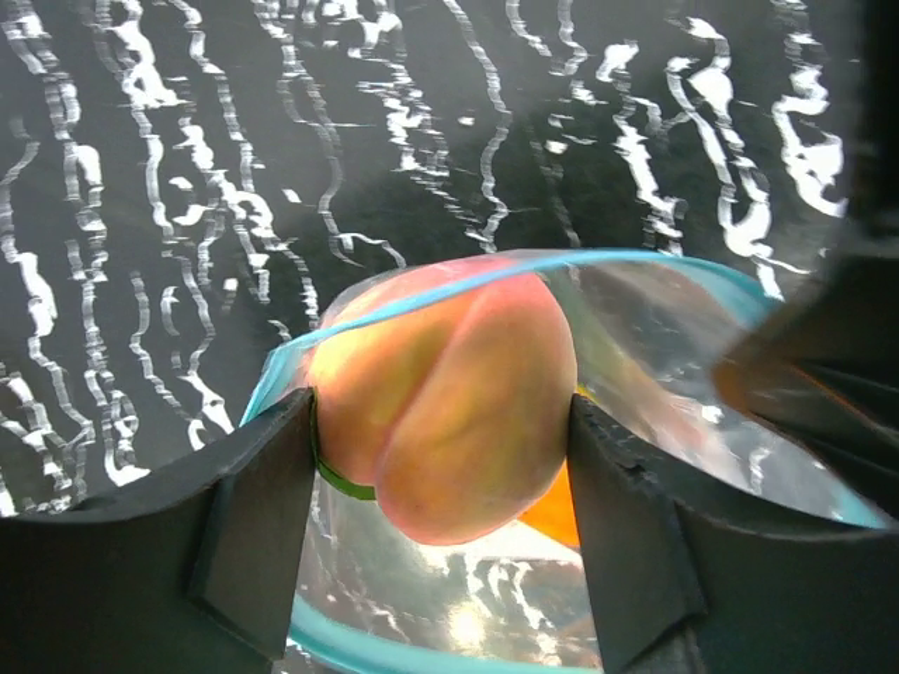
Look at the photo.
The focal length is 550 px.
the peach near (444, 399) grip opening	6.5 centimetres.
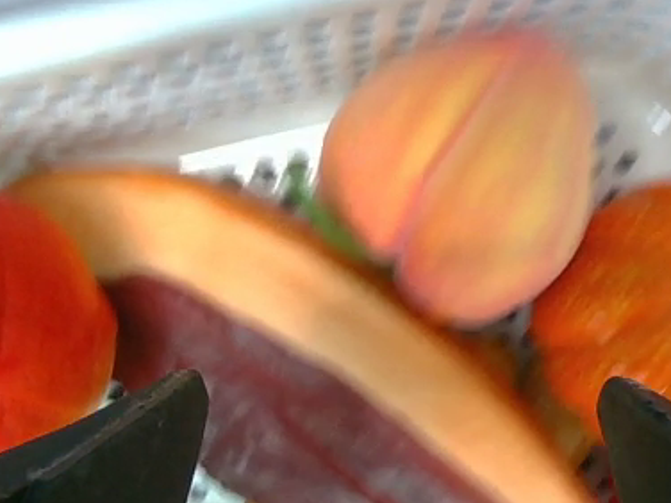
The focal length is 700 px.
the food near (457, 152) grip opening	6.7 centimetres.
